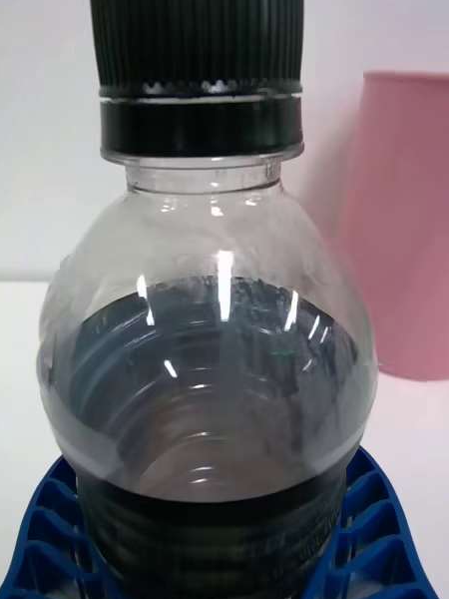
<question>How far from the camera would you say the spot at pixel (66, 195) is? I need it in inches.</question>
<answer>15.7</answer>
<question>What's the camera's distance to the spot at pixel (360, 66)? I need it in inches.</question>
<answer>14.1</answer>
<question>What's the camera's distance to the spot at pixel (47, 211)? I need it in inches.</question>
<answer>16.0</answer>
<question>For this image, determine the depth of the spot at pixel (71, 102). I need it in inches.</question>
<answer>14.1</answer>
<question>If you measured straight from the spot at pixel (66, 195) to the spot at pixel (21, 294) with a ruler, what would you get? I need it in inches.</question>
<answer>4.6</answer>
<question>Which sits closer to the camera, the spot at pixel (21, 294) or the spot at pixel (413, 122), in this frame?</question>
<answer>spot at pixel (413, 122)</answer>
